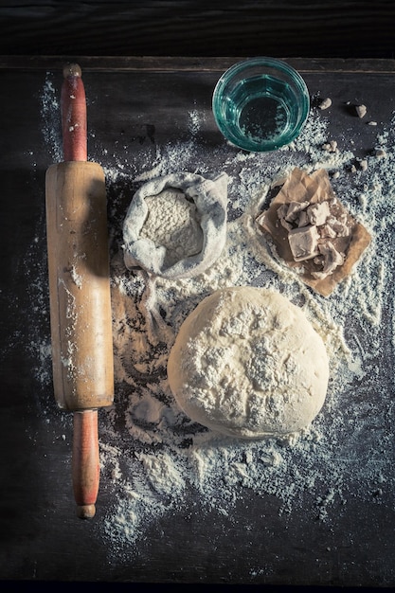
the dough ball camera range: 906 mm
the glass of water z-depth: 967 mm
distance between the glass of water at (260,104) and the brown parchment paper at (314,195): 104 mm
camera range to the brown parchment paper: 965 mm
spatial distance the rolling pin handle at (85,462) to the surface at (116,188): 272 mm
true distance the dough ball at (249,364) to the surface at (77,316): 165 mm
